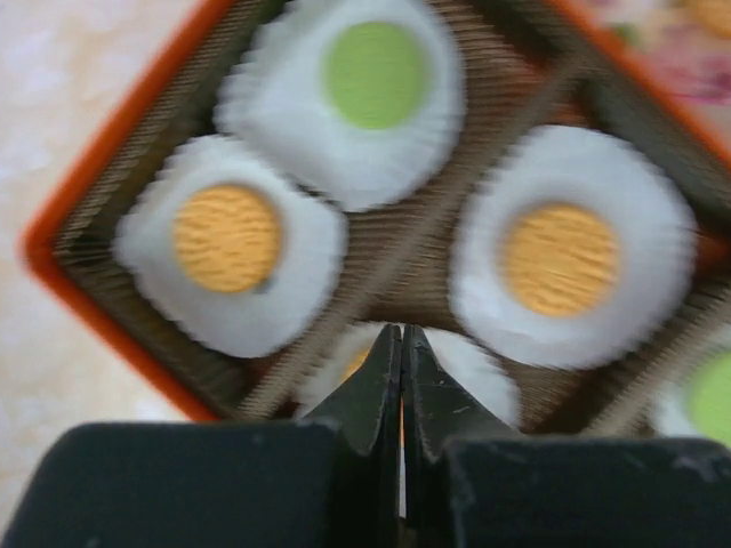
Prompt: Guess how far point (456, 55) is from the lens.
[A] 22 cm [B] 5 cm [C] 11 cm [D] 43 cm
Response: A

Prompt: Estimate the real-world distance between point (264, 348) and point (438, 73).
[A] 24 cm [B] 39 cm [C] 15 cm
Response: C

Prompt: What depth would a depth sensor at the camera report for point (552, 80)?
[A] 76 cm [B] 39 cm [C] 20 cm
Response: C

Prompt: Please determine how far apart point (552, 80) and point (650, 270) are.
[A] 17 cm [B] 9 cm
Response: B

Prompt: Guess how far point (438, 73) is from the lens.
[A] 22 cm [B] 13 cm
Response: A

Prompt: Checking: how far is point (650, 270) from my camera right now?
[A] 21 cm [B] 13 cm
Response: A

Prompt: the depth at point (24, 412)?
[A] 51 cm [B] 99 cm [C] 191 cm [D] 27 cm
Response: D

